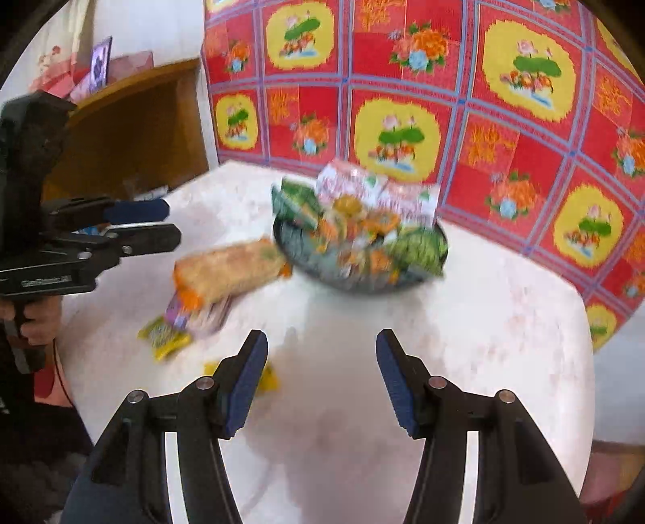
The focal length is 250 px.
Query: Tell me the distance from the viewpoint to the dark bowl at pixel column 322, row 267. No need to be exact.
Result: roughly 21 cm
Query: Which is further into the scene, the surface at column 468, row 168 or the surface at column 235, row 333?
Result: the surface at column 468, row 168
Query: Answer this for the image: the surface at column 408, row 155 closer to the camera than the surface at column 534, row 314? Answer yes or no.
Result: no
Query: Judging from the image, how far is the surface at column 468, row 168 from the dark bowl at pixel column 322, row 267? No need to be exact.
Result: roughly 22 cm
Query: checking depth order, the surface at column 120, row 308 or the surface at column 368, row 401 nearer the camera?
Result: the surface at column 368, row 401
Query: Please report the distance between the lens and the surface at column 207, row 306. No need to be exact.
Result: roughly 17 cm
